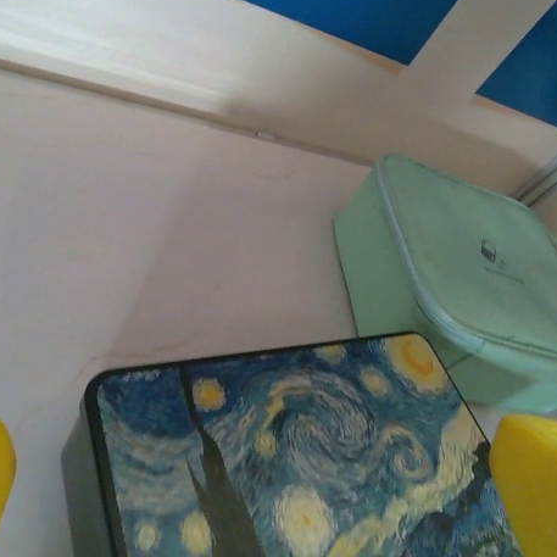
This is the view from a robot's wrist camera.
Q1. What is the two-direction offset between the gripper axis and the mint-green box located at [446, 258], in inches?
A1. right 6.9, down 4.1

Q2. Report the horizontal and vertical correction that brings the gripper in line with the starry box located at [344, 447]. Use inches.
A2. right 2.0, down 5.0

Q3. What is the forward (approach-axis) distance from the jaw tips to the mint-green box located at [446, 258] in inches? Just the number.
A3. 12.2

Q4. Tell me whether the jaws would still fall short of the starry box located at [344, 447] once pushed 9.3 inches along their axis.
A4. No.

